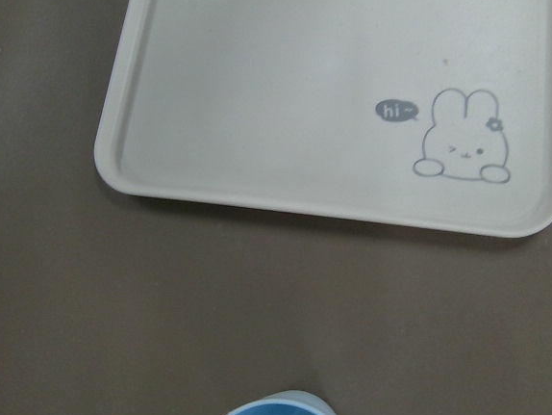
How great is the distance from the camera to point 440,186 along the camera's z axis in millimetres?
285

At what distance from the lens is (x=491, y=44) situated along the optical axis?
0.990 ft

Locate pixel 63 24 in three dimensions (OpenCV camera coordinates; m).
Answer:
(-0.167, -0.144, 0.353)

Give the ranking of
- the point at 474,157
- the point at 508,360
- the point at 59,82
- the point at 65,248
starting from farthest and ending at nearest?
1. the point at 59,82
2. the point at 65,248
3. the point at 474,157
4. the point at 508,360

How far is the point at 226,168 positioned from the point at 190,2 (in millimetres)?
136

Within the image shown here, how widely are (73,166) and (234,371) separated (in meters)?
0.185

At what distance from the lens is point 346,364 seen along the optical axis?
27.0 cm

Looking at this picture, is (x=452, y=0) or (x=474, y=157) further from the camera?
(x=452, y=0)

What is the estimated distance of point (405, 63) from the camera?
0.307 metres

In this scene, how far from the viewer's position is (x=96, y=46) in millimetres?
344

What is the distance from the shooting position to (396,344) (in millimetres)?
269

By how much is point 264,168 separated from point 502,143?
0.511 feet

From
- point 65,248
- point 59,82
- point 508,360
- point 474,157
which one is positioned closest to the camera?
point 508,360

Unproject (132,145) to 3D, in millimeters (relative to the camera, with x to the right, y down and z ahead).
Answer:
(-103, -44, 321)

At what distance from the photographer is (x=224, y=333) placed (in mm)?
284

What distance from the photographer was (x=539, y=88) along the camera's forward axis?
291 millimetres

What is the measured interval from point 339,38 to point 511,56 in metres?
0.116

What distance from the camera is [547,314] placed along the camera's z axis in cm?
26.1

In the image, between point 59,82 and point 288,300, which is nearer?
point 288,300

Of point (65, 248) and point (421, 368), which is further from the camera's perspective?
point (65, 248)

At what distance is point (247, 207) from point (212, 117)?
0.071 metres

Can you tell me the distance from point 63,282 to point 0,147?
0.386 feet

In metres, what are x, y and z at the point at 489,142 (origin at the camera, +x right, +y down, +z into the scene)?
(0.138, -0.042, 0.287)
